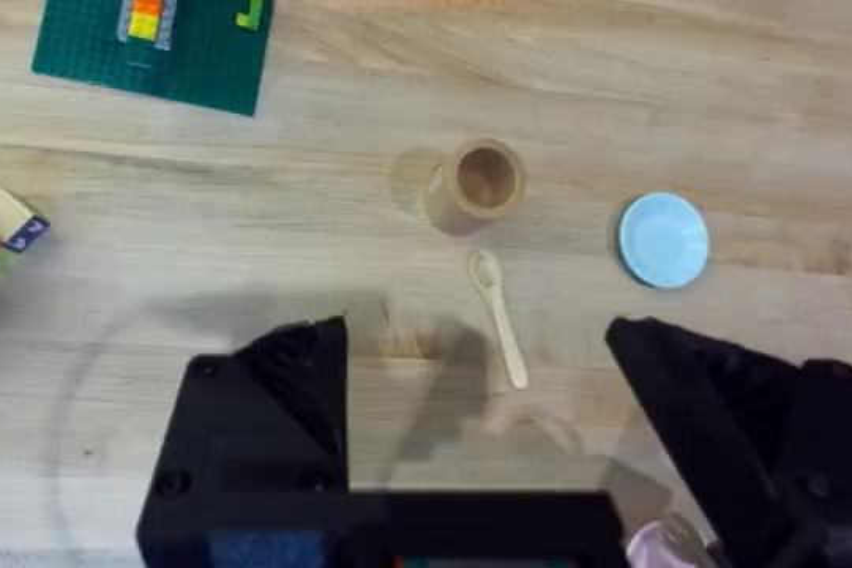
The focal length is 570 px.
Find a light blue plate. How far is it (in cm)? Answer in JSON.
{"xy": [663, 239], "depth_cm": 47.5}
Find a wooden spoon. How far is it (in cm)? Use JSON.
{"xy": [499, 316], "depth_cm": 44.8}
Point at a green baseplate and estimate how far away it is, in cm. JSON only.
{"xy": [156, 46], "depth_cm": 36.7}
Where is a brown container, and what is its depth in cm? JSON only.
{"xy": [483, 179], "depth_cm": 43.2}
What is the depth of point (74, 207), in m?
0.411
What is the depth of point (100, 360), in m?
0.402
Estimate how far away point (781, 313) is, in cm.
48.9
